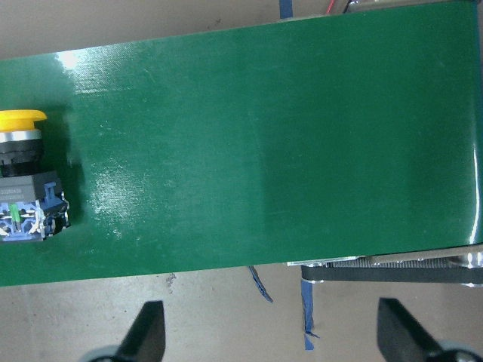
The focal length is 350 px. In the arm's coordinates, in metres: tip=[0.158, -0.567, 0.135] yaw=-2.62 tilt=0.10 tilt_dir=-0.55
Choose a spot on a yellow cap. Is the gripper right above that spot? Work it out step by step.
Yellow cap: pixel (16, 120)
Spot straight below the gripper: (266, 267)
Offset right in the picture ≈ -0.146 m
Offset up in the picture ≈ 0.095 m
Picture right, in the arm's axes = (cos(yaw), sin(yaw)) = (cos(-2.62), sin(-2.62)) = (-0.867, -0.498)
Picture up, in the arm's axes = (-sin(yaw), cos(yaw)) = (0.498, -0.867)
Move = offset right × picture right + offset up × picture up = -0.146 × (-0.867, -0.498) + 0.095 × (0.498, -0.867) = (0.174, -0.010) m
Target = tip + move = (0.158, -0.567) + (0.174, -0.010) = (0.332, -0.577) m
Length of the move = √(0.174² + (-0.010)²) = 0.174 m
Lined up (within 0.02 m)? 0.174 ≥ 0.02, so no
